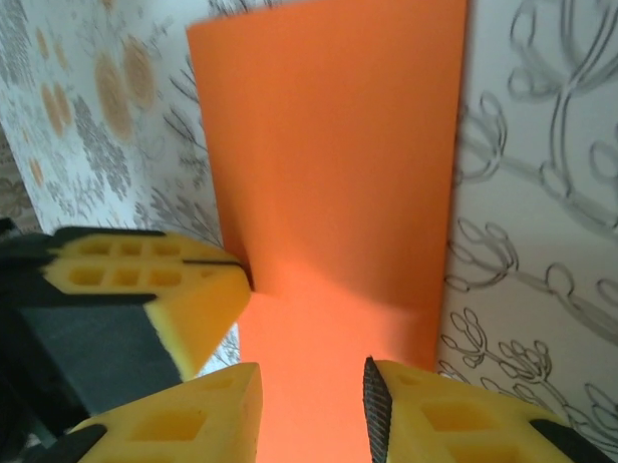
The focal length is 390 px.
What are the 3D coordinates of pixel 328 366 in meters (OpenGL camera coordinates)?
(0.005, -0.038, -0.110)

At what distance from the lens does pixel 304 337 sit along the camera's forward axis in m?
0.134

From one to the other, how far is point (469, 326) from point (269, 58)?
0.269 feet

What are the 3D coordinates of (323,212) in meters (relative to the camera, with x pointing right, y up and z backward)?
(0.004, 0.005, -0.107)

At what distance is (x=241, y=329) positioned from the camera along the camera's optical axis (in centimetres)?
17.1

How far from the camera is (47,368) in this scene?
118 mm

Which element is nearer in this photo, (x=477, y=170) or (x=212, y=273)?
(x=477, y=170)

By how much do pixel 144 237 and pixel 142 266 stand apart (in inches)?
0.83

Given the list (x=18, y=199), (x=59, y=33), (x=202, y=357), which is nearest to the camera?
(x=202, y=357)

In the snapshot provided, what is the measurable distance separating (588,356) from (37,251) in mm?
157

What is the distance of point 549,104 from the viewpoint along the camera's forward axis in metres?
0.060

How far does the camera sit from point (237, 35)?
0.109 meters

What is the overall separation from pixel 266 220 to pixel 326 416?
2.47 inches

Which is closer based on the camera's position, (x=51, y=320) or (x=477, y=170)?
(x=477, y=170)

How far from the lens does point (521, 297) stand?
7.3 cm

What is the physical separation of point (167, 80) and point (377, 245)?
0.107m

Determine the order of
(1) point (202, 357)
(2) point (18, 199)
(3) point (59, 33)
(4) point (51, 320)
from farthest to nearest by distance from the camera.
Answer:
(2) point (18, 199), (3) point (59, 33), (1) point (202, 357), (4) point (51, 320)

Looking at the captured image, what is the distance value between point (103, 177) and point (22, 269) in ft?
0.470

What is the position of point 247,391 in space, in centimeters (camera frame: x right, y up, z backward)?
(-1.2, -3.1, -7.5)

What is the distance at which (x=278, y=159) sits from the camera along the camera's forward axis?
114 mm

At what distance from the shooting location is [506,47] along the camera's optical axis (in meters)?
0.062

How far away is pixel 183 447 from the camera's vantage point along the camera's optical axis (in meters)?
0.057

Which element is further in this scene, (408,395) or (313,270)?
(313,270)
